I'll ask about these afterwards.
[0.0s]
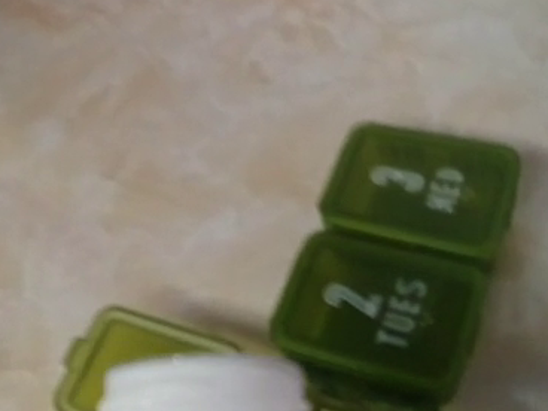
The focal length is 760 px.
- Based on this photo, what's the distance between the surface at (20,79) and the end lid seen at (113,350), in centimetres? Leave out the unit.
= 13.4
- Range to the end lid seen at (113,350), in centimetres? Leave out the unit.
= 17.2
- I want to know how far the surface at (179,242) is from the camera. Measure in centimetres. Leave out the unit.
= 20.6
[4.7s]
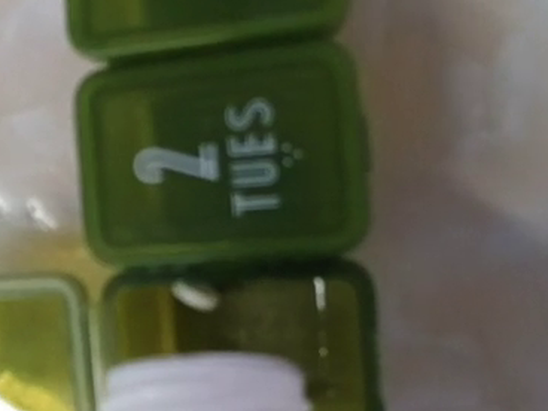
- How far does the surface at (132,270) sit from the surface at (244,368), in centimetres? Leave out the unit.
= 3.0
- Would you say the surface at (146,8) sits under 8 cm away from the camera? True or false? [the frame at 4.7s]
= False.
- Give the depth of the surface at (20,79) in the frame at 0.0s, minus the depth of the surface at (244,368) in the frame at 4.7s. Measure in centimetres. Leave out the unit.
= 17.8
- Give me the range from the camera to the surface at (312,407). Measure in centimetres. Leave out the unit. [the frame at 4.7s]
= 10.4
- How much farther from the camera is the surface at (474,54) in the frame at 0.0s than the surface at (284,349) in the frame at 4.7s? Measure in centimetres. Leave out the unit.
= 10.7
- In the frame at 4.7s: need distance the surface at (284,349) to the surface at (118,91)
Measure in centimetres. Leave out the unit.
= 4.3
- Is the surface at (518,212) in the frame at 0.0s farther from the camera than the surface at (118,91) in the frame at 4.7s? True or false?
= True.
